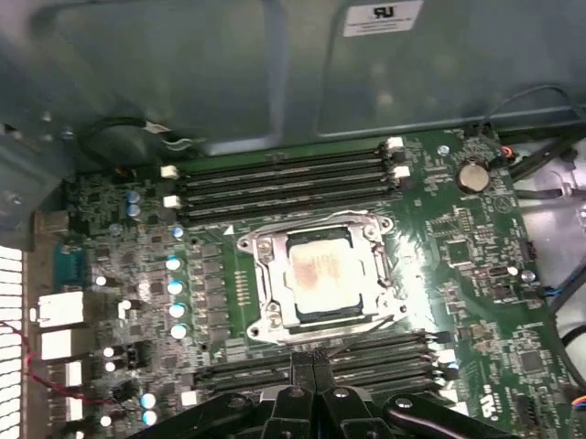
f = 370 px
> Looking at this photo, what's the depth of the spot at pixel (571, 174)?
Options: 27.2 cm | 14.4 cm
27.2 cm
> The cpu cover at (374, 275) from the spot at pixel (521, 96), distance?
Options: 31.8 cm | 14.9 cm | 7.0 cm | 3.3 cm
14.9 cm
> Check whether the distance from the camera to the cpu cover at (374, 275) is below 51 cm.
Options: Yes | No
Yes
